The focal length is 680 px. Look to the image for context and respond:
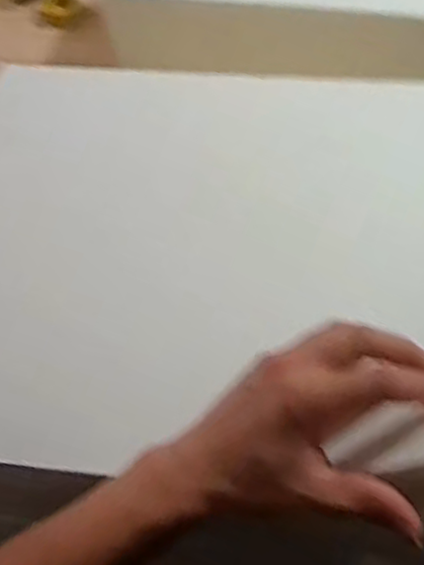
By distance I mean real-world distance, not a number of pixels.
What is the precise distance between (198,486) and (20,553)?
10.7 cm

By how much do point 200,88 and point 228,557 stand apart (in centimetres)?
46.8

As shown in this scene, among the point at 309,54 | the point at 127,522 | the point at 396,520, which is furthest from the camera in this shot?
the point at 309,54

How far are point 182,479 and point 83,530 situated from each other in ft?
0.201

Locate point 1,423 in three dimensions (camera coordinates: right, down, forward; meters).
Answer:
(-0.201, 0.133, 0.689)

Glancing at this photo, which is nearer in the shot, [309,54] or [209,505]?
[209,505]

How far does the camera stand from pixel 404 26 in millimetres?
786

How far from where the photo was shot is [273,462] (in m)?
0.382

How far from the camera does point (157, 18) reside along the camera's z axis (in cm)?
85.4

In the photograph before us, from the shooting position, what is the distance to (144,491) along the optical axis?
40.3 cm

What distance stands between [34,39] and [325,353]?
964 millimetres

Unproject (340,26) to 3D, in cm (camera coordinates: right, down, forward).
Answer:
(16.0, -31.8, 81.0)

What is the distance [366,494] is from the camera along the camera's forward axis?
14.52 inches

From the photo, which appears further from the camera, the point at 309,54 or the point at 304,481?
the point at 309,54

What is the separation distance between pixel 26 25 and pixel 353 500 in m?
1.044

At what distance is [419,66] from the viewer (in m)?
0.798

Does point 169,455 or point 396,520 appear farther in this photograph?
point 169,455

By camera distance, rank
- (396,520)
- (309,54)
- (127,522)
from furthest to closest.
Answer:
(309,54), (127,522), (396,520)

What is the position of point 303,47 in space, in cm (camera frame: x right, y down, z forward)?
(11.7, -29.9, 83.7)

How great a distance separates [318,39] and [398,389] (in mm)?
582

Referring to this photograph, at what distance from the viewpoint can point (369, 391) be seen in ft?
1.230

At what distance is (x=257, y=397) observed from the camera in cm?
39.4

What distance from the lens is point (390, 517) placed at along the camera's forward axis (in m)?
0.363
